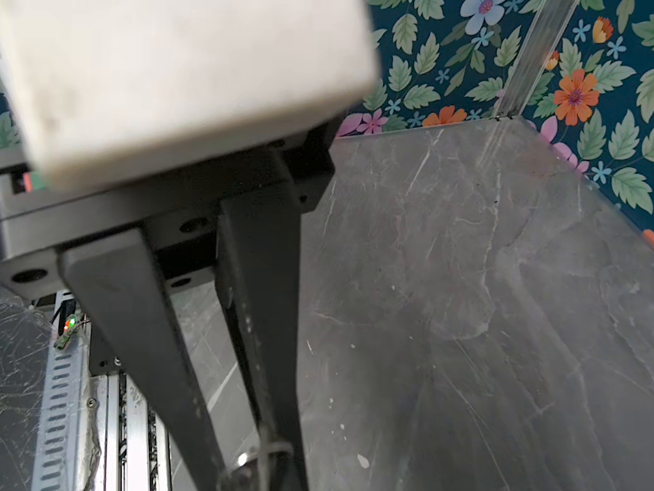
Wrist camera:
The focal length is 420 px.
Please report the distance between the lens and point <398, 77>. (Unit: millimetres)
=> 815 mm
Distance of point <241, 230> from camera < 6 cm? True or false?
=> false
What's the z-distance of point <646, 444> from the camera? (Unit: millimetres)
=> 504 mm
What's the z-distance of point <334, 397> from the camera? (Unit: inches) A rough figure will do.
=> 19 in
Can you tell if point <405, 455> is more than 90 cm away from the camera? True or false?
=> false
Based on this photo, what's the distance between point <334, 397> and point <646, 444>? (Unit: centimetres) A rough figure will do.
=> 32 cm
